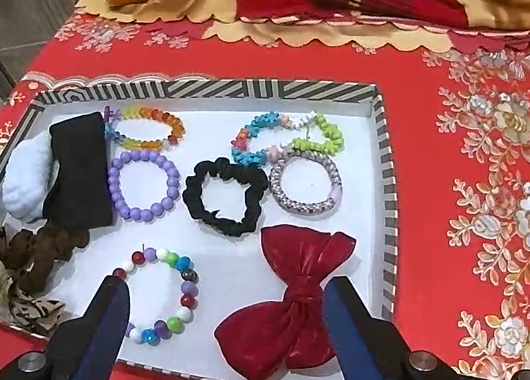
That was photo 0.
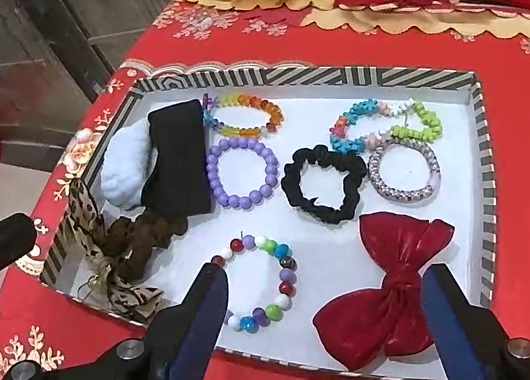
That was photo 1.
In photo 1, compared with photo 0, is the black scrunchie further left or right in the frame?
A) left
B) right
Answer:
B) right
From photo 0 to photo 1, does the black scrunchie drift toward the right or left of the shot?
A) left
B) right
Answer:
B) right
